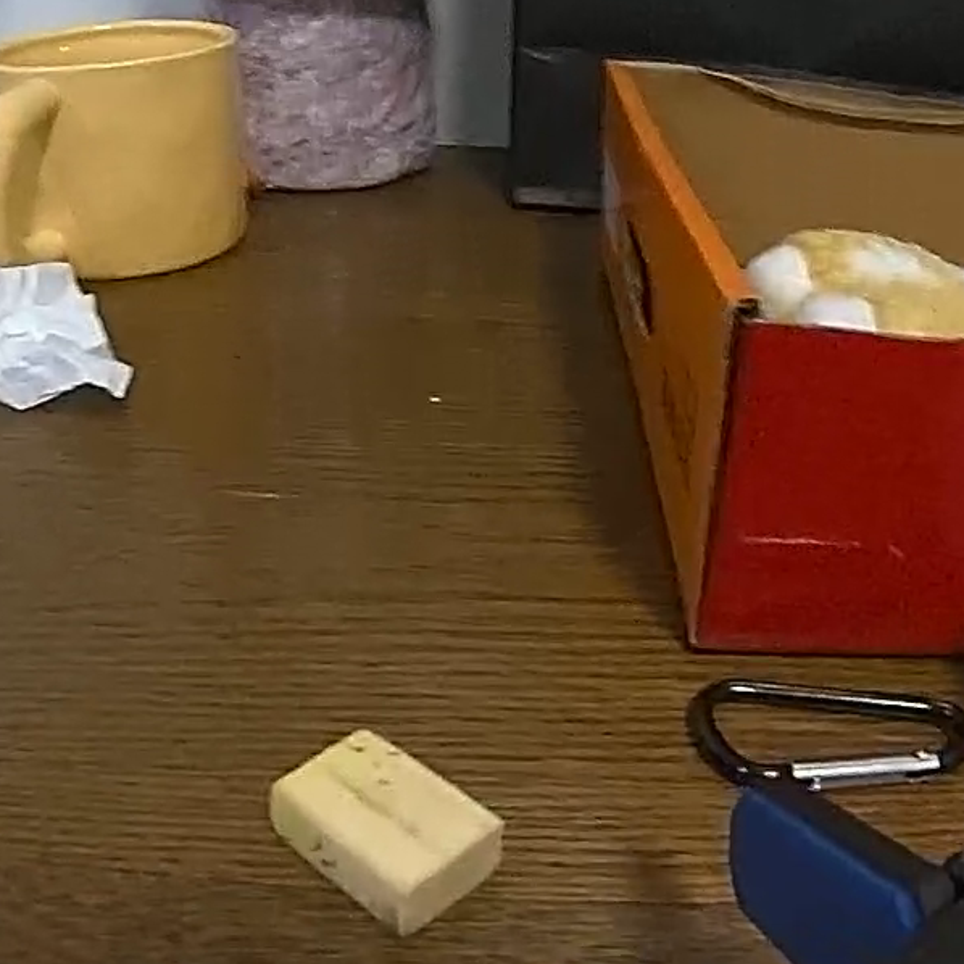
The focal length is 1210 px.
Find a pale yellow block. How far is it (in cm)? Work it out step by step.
Location: (397, 834)
Edge pixels: (336, 886), (428, 770)
Size in pixels = √((428 - 336)² + (886 - 770)²) = 148 px
Actual size ≈ 2.3 cm
Distance = focal length × actual size / size in pixels = 1210 × 2.3 / 148 = 18.8 cm
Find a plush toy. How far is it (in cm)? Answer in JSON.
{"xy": [924, 295], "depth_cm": 23.9}
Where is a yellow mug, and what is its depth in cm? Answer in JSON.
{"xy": [100, 157], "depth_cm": 38.1}
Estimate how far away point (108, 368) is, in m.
0.31
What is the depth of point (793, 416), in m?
0.19
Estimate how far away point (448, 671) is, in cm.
22.7
